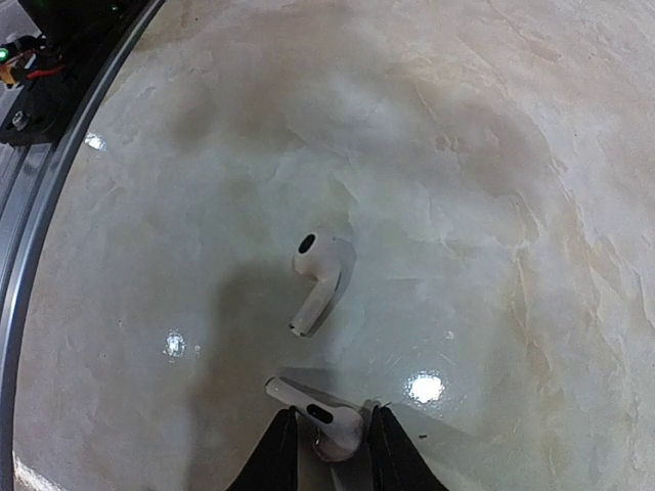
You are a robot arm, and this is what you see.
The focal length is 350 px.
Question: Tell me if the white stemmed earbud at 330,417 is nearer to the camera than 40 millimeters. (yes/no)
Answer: no

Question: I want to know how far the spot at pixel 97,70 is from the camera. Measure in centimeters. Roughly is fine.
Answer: Approximately 16 centimeters.

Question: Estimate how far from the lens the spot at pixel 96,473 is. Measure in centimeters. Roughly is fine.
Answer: Its depth is about 9 centimeters.

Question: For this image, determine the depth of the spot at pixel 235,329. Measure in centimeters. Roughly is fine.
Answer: About 11 centimeters from the camera.

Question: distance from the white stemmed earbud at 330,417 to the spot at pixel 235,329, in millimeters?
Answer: I get 42 millimeters.

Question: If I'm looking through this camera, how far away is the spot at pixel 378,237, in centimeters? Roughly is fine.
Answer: That's 12 centimeters.

